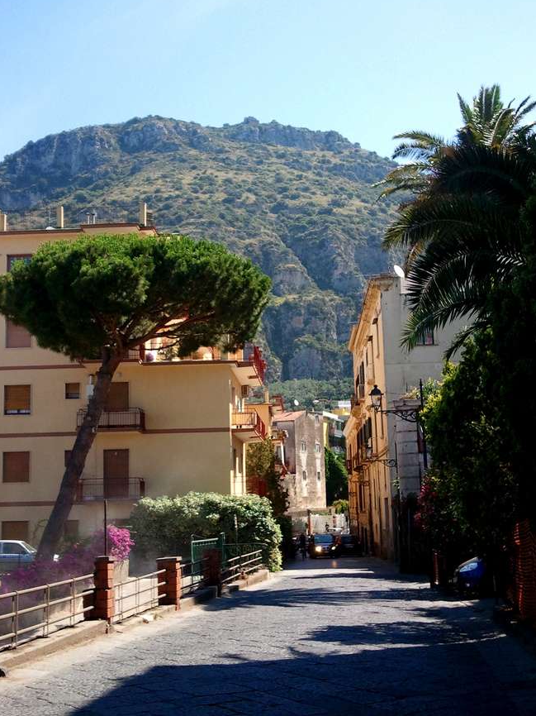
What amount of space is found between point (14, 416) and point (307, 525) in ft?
155

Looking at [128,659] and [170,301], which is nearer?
[128,659]

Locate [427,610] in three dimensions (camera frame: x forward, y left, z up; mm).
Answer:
(16830, -3123, -4945)

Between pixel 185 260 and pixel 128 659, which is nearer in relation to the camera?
pixel 128 659

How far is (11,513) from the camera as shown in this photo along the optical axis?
112 ft

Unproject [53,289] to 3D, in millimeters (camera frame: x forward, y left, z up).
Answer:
(24638, 6172, 1958)

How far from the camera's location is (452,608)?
17.1 meters

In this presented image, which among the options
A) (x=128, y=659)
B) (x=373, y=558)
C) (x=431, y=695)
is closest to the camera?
(x=431, y=695)

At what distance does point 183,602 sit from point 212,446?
1600 cm

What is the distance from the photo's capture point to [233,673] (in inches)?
381

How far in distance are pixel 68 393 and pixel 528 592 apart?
25.8m

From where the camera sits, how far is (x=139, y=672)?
10.1 meters

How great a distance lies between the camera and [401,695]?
831cm

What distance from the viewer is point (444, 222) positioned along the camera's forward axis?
13.3m

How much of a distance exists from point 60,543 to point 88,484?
5631 mm

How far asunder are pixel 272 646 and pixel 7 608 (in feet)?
21.5

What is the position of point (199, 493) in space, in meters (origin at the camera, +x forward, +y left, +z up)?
(31.77, 2.54, -5.00)

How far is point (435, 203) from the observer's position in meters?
13.9

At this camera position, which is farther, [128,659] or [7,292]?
[7,292]

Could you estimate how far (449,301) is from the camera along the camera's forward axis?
14224 mm

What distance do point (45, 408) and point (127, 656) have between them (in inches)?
961

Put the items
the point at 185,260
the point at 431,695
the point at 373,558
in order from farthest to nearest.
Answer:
the point at 373,558 > the point at 185,260 > the point at 431,695

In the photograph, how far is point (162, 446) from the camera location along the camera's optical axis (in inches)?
1337
